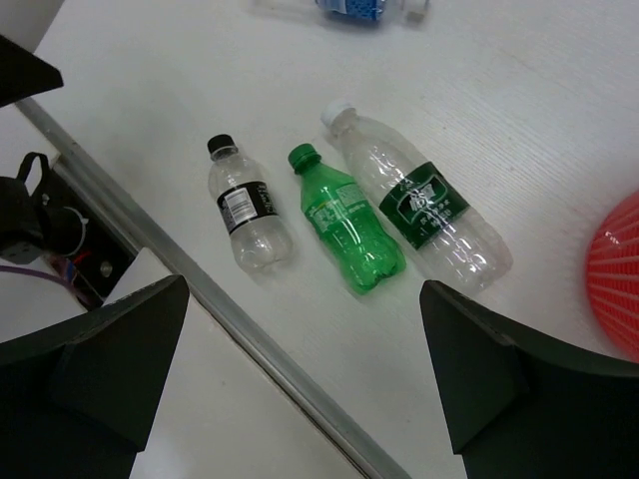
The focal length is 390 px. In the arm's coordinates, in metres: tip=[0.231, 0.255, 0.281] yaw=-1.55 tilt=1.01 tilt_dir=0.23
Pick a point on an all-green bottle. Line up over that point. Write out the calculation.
All-green bottle: pixel (344, 222)
Where the gripper would land: (395, 284)
Offset right in the image ~ -0.039 m
Offset up in the image ~ 0.059 m
Image right, in the arm's axes = (cos(yaw), sin(yaw)) = (cos(-1.55), sin(-1.55)) = (0.021, -1.000)
Image up, in the arm's axes = (-sin(yaw), cos(yaw)) = (1.000, 0.021)
Move = offset right * image right + offset up * image up = -0.039 * (0.021, -1.000) + 0.059 * (1.000, 0.021) = (0.058, 0.040) m
Goal = tip + move = (0.231, 0.255) + (0.058, 0.040) = (0.289, 0.295) m
Distance to move = sqrt(0.058**2 + 0.040**2) = 0.070 m
Lined up already (within 0.02 m)? 0.070 >= 0.02, so no
